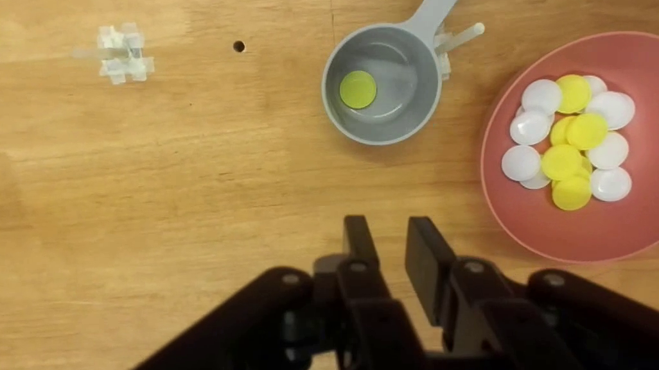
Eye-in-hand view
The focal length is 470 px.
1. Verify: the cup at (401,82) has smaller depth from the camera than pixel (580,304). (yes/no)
No.
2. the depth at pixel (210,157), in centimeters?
About 41.3 centimeters.
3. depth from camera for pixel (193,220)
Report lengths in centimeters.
About 42.9 centimeters.
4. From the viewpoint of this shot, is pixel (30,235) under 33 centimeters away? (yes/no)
No.
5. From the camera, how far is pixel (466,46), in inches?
About 15.4 inches.
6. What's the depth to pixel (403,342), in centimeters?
About 9.1 centimeters.
